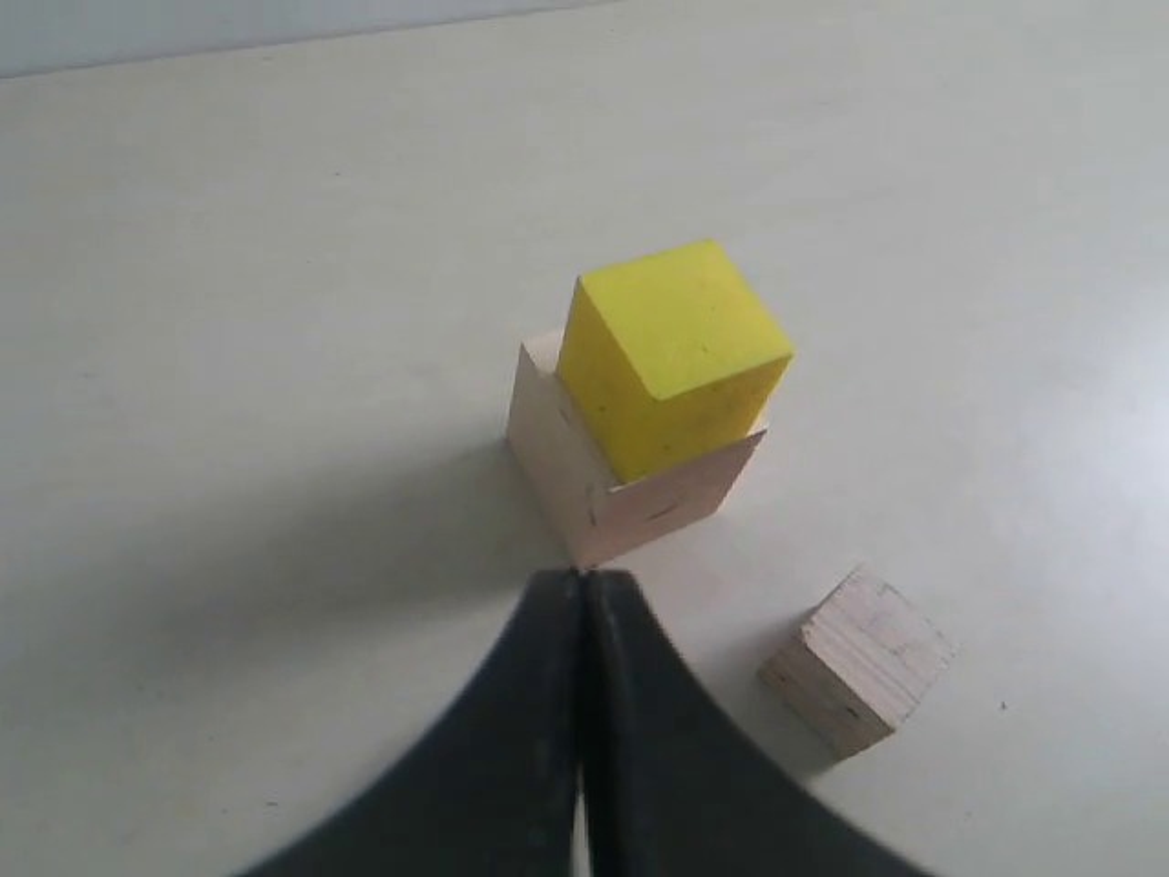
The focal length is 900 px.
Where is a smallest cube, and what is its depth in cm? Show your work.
Position in the image: (863, 662)
Edges: (805, 719), (915, 609)
Size in the image = √((915 − 805)² + (719 − 609)²) = 156 px
Physical size ≈ 6.6 cm
Distance from the camera = focal length × physical size ÷ size in the image = 900 × 6.6 ÷ 156 = 38.1 cm
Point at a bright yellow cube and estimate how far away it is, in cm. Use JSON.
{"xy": [676, 357], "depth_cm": 31.5}
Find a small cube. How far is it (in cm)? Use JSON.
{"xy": [603, 516], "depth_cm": 36.8}
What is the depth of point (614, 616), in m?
0.101
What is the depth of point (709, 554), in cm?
42.9
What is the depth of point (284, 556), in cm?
39.8
